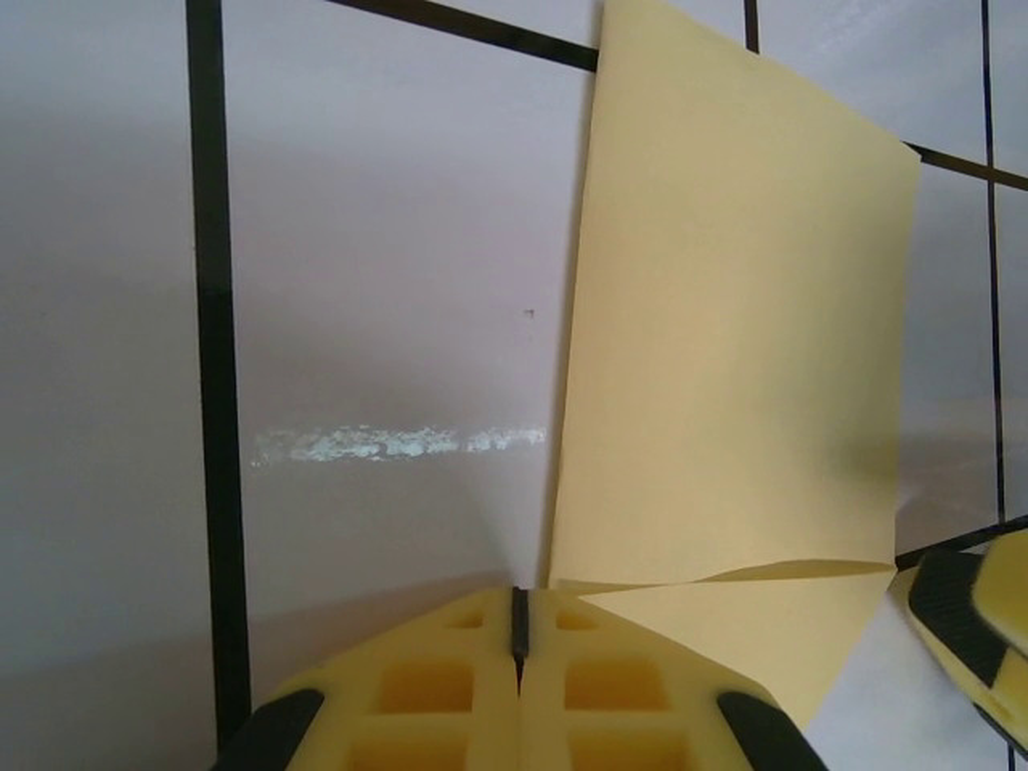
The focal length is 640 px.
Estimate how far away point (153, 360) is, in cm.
7.3
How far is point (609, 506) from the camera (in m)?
0.106
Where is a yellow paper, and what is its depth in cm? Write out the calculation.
Position in the image: (747, 208)
Edge pixels: (720, 572), (760, 58)
Size in pixels = sqrt((760 - 720)^2 + (572 - 58)^2) = 516 px
Real size ≈ 10.2 cm
Distance from the camera = focal length * real size / size in pixels = 640 * 10.2 / 516 = 12.7 cm
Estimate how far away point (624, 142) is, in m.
0.109
